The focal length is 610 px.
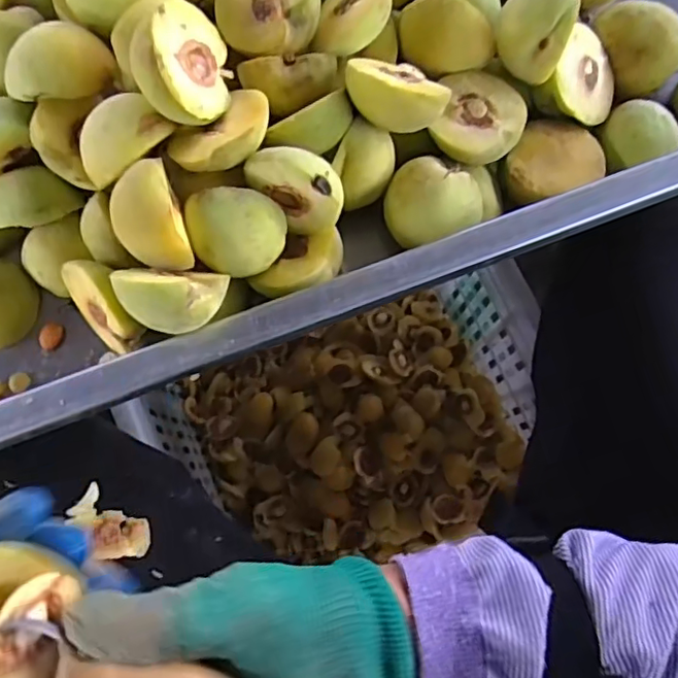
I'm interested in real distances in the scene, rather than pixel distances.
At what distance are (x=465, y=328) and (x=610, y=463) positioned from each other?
0.26 m

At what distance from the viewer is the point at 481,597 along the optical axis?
25.4cm

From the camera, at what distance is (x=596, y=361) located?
1.420ft

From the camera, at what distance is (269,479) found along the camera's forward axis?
656 mm

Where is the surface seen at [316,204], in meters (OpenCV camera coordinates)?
(-0.012, -0.073, 0.332)

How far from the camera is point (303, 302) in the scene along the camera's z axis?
33.3cm

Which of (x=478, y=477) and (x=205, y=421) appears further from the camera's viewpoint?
(x=205, y=421)

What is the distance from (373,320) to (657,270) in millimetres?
329

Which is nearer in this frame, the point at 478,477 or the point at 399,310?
the point at 478,477

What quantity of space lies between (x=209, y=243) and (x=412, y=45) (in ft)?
0.58

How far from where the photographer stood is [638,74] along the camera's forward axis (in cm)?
39.5

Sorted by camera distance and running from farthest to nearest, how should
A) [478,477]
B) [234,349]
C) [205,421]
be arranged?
[205,421] → [478,477] → [234,349]

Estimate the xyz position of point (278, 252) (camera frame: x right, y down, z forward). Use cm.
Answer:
(-3.4, -4.8, 34.1)

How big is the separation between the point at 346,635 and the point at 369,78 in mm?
267

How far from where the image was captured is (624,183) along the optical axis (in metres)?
0.35

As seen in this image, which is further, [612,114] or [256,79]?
[612,114]

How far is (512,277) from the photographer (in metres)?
0.52

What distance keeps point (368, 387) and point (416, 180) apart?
34.0cm

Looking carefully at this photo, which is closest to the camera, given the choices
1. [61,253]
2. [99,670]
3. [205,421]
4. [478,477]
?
[99,670]

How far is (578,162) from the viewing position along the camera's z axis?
38.4 cm

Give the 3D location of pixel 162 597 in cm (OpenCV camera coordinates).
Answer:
(-6.1, 9.0, 21.2)

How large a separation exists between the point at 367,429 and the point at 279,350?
0.451 ft

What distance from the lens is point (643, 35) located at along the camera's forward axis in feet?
1.28
